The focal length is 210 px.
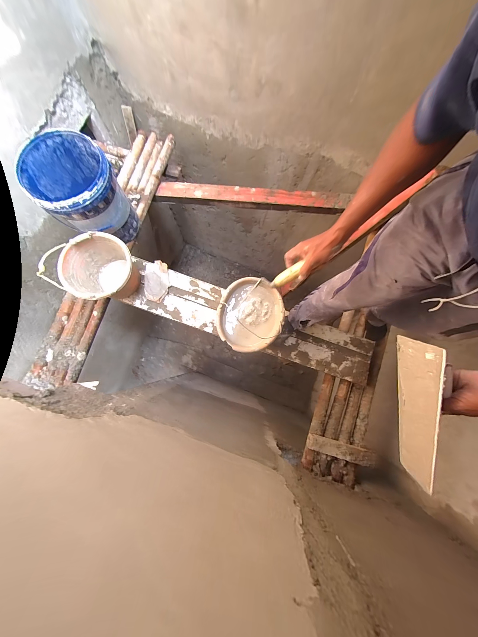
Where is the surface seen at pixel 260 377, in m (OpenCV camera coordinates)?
(0.237, 0.645, 2.336)

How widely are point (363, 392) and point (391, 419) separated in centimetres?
37.9

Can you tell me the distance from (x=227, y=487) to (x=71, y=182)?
4.030 feet

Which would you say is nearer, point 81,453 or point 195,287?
point 81,453

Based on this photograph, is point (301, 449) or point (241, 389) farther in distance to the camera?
point (241, 389)

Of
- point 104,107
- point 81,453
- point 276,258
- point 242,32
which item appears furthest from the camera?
point 276,258

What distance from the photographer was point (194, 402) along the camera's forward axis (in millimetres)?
1171

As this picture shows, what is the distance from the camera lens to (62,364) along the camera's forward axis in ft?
3.10

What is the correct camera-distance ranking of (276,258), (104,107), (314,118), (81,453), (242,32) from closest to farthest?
(81,453), (242,32), (314,118), (104,107), (276,258)

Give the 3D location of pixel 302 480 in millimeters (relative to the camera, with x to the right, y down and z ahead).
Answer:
(214, 545, 725)

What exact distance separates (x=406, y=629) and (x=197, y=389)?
1279 mm

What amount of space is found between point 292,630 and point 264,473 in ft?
1.29

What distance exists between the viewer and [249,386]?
7.364 ft

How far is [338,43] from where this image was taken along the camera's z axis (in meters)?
0.70

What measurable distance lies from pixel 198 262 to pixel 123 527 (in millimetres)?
2357

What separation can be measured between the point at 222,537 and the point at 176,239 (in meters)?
2.29

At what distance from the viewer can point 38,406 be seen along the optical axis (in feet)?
1.97

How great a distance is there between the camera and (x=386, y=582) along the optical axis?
42.5cm

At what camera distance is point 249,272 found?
2.45 meters

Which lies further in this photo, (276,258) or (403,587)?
(276,258)

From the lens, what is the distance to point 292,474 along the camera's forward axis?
0.75 meters

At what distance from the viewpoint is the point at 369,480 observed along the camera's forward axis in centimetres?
93.7

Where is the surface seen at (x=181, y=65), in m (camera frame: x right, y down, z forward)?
(-0.235, -1.042, 0.884)
